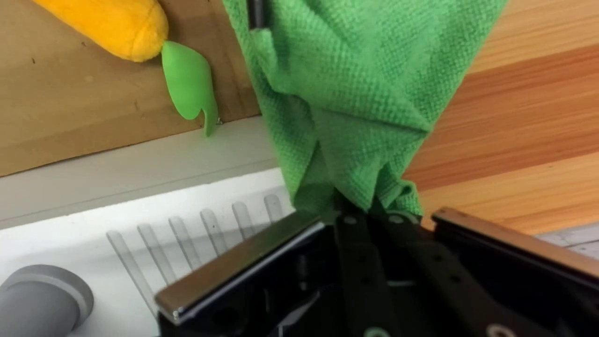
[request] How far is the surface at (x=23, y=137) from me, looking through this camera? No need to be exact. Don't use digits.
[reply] two hundred seventy-four millimetres
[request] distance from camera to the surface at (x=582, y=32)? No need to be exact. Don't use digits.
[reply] one hundred sixty-two millimetres
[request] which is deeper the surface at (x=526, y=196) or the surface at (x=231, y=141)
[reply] the surface at (x=231, y=141)
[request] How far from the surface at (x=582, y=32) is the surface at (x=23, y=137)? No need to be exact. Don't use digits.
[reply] three hundred seventy-three millimetres
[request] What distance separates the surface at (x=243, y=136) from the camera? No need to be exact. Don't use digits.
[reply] two hundred forty-six millimetres
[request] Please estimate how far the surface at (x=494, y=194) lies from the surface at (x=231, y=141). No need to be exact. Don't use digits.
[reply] one hundred seventy millimetres
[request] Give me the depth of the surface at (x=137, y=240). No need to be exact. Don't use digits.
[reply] two hundred five millimetres
